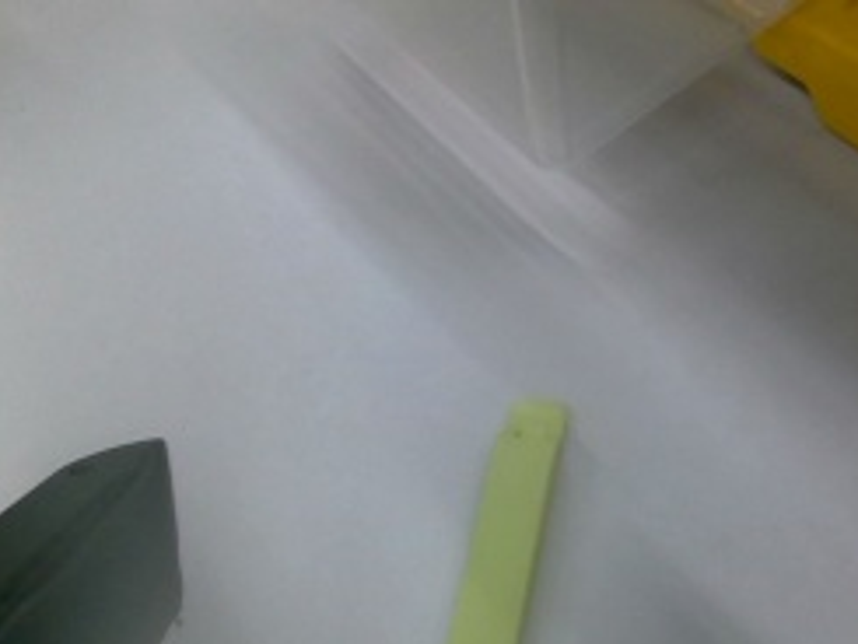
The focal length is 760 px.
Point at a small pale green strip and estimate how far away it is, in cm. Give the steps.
Pixel: (506, 558)
Edges: (472, 549), (537, 563)
Apparent size = sqrt((537 - 472)^2 + (563 - 549)^2) = 66 px
True size: about 1.4 cm
Depth = focal length * true size / apparent size = 760 * 1.4 / 66 = 16.1 cm
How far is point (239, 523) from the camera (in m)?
0.175
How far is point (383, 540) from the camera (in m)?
0.168
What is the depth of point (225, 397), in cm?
19.0
